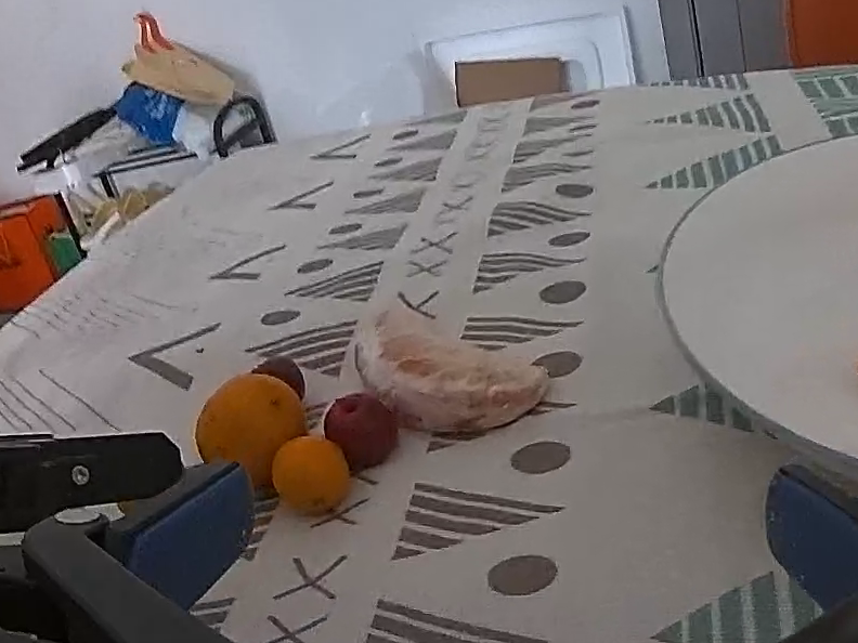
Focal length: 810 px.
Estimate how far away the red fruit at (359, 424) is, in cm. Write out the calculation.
Real span ≈ 2.5 cm
Edge pixels: (339, 399), (385, 458)
Apparent span = √((385 - 339)² + (458 - 399)²) = 75 px
Depth = focal length · real span / apparent span = 810 · 2.5 / 75 = 27.0 cm
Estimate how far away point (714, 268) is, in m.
0.261
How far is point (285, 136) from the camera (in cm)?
199.7
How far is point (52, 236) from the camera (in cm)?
213.4
